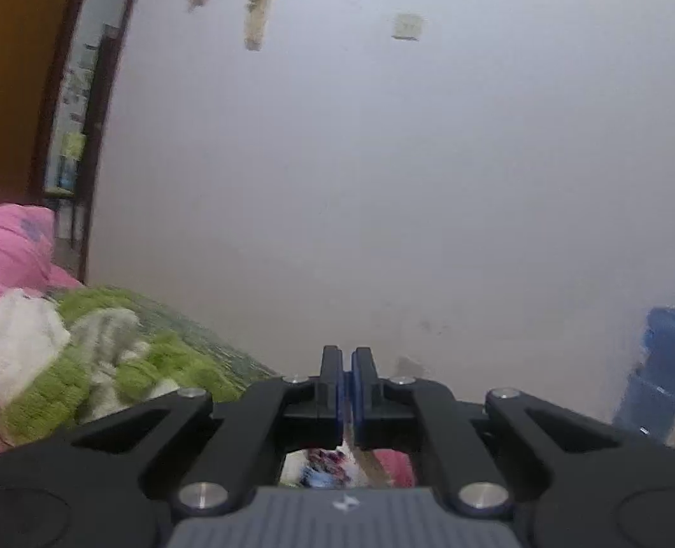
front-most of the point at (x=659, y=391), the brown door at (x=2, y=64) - the point at (x=659, y=391)
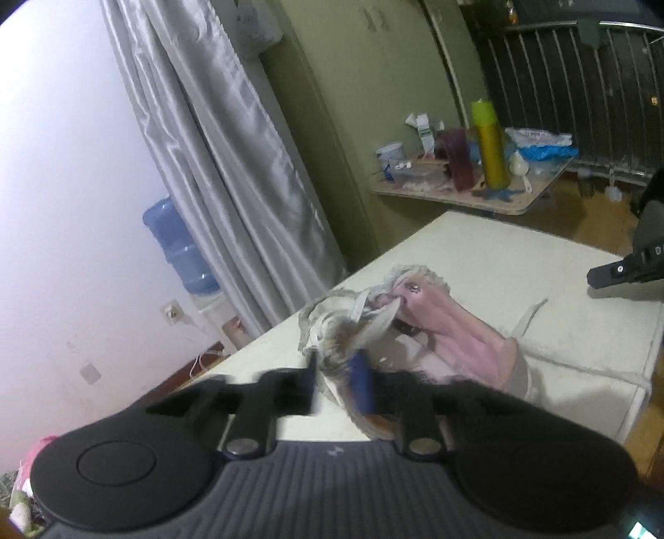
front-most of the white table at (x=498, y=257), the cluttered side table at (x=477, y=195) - the white table
